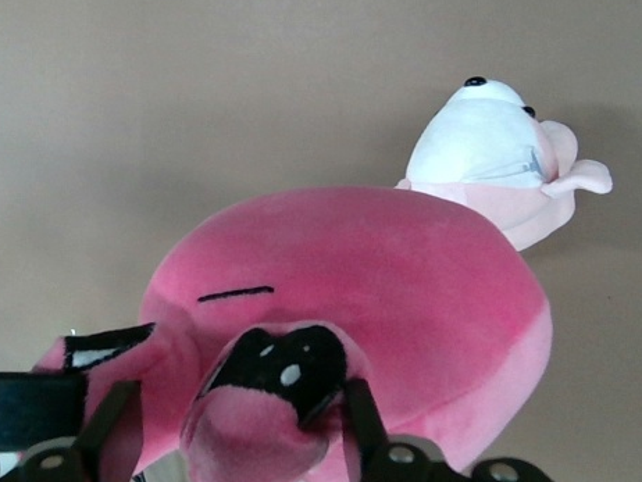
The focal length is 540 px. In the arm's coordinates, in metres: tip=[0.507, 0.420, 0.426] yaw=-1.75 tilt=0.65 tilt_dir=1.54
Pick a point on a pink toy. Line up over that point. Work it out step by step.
Pink toy: pixel (296, 293)
Spot straight below the gripper: (238, 402)
Gap right in the picture ≈ 0.002 m
Gap up in the picture ≈ 0.027 m
Picture right, in the arm's axes = (cos(yaw), sin(yaw)) = (cos(-1.75), sin(-1.75)) = (-0.178, -0.984)
Picture up, in the arm's axes = (-sin(yaw), cos(yaw)) = (0.984, -0.178)
Move = gap right * picture right + gap up * picture up = 0.002 * (-0.178, -0.984) + 0.027 * (0.984, -0.178) = (0.026, -0.007) m
Goal = tip + move = (0.507, 0.420) + (0.026, -0.007) = (0.533, 0.413) m
Length of the move = sqrt(0.026^2 + (-0.007)^2) = 0.027 m
Lined up before the move (within 0.02 m)? 0.027 >= 0.02, so no
